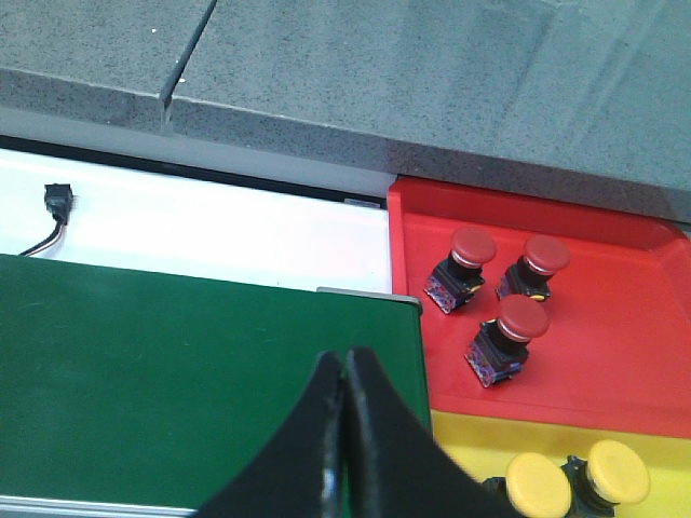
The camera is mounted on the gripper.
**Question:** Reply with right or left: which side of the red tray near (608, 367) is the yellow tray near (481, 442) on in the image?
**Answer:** left

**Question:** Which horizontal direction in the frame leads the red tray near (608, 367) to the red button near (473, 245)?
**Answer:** left

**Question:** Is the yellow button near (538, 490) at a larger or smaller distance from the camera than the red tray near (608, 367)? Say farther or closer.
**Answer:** closer

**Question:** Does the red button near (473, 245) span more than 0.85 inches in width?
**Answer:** Yep

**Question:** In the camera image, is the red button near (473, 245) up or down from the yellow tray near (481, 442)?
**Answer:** up

